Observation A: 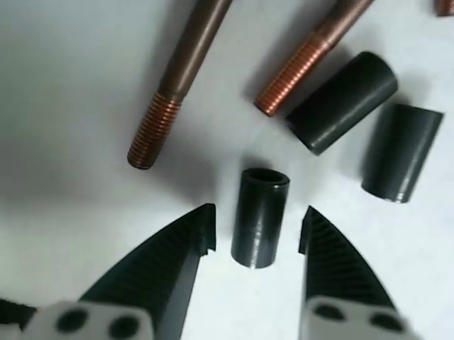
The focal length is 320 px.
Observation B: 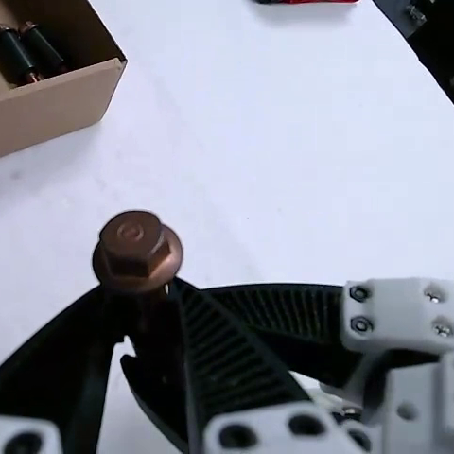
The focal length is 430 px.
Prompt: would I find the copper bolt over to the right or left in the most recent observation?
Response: Left.

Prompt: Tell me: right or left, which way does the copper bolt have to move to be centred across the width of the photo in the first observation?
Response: Left.

